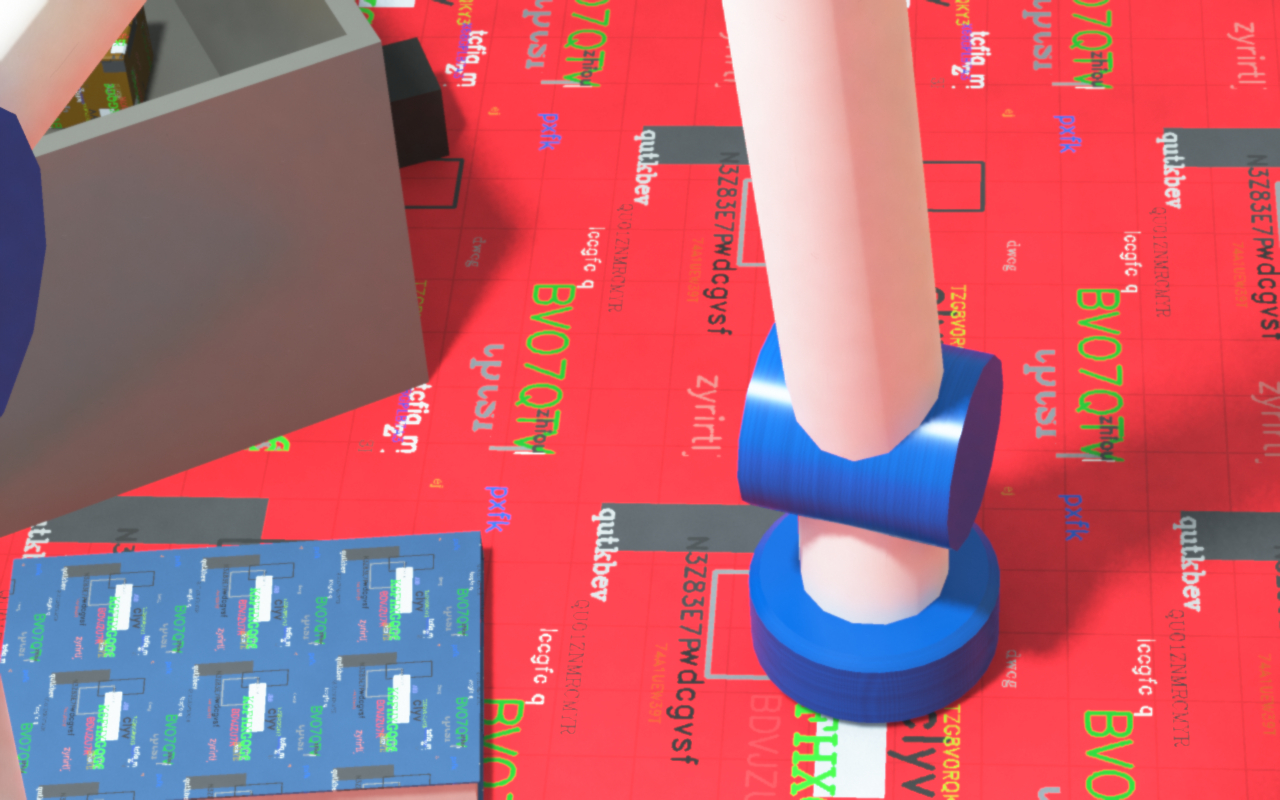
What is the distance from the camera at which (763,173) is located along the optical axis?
3.470 ft

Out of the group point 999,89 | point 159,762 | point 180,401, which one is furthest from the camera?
point 999,89

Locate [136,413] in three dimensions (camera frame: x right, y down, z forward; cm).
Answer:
(-18.6, 0.5, 132.2)

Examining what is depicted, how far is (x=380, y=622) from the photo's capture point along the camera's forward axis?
1.27 m

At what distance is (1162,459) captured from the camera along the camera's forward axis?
4.353 ft

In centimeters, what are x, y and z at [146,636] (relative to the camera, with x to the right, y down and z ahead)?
(-17.6, 8.4, 127.3)

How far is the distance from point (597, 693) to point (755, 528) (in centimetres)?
9.6

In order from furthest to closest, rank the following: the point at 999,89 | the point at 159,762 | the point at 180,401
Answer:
the point at 999,89, the point at 180,401, the point at 159,762

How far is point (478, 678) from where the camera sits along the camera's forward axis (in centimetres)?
125.0

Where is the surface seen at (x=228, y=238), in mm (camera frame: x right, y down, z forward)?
(-148, -58, 1286)

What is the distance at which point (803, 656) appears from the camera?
4.031ft

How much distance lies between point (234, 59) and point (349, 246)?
185 mm

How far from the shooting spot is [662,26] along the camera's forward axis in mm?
1521

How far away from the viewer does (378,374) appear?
1.36 meters

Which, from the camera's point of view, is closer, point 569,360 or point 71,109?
point 569,360

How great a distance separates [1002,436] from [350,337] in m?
0.25

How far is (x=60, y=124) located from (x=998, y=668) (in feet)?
1.58

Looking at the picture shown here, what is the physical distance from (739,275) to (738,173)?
0.06 meters

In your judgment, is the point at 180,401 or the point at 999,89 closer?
the point at 180,401

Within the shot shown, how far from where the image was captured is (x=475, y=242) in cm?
143.2

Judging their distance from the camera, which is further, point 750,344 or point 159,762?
point 750,344

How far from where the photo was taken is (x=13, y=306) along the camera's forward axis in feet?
1.98

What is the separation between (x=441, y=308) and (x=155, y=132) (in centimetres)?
19.8
